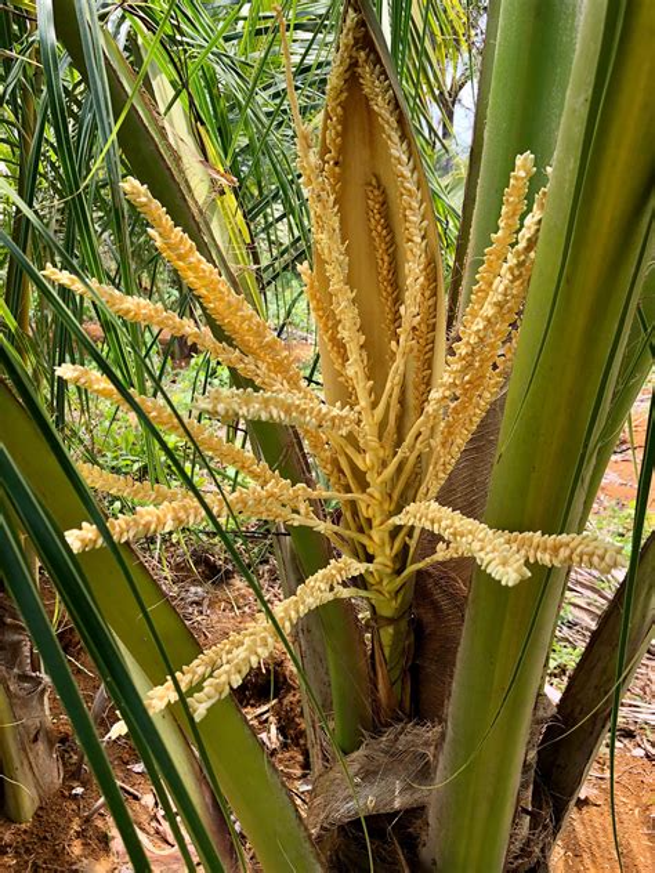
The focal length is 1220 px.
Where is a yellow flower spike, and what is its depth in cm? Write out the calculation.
Position in the image: (194, 430)
Edge pixels: (61, 366), (310, 496)
Apparent size = sqrt((310 - 61)**2 + (496 - 366)**2) = 281 px
Physical size ~ 28.0 cm
Distance from the camera = focal length * physical size / apparent size = 1220 * 28.0 / 281 = 121.6 cm
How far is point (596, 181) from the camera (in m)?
1.007
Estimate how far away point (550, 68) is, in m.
1.372
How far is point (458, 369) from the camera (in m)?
1.199
